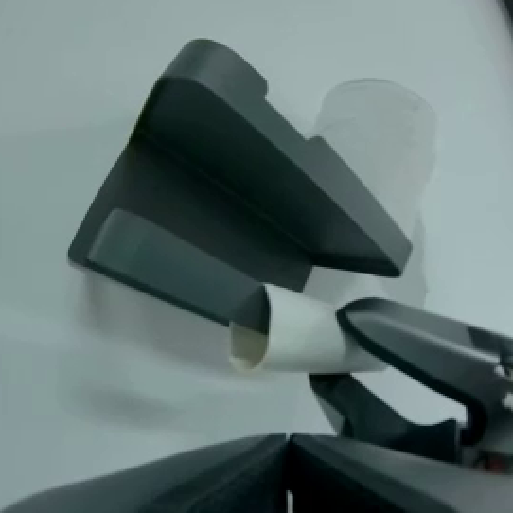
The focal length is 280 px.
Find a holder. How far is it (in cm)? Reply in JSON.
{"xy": [239, 178], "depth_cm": 15.2}
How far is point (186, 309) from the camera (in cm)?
17.9
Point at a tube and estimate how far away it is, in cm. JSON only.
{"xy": [284, 334], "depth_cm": 12.0}
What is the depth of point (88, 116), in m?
0.128
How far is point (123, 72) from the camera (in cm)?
13.3
